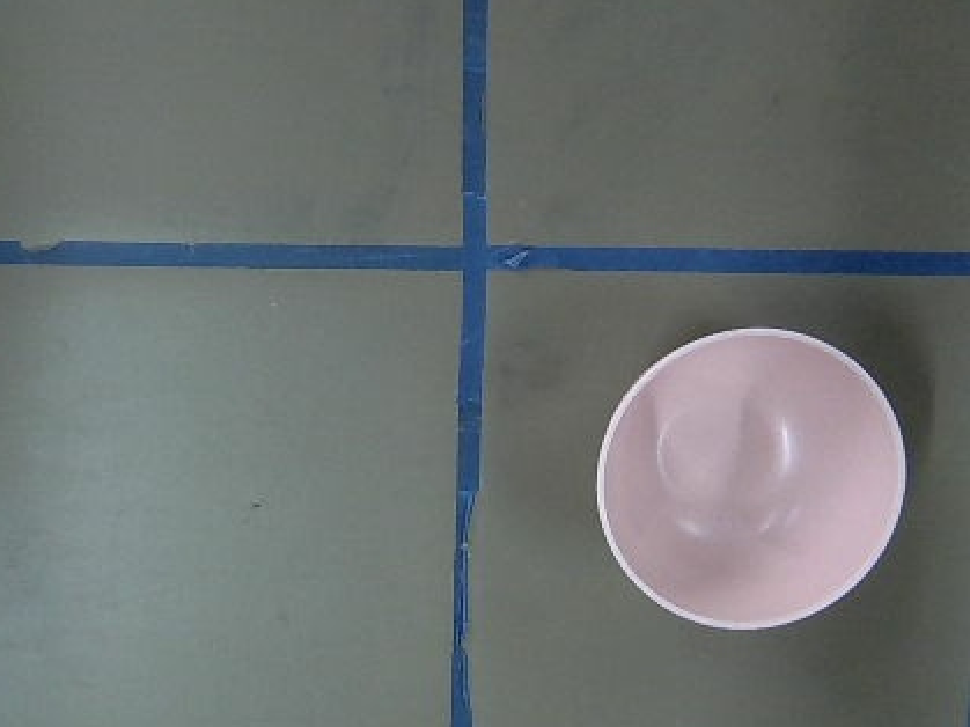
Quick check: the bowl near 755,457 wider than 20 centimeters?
No
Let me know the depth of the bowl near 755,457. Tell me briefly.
Depth: 46.5 centimeters.
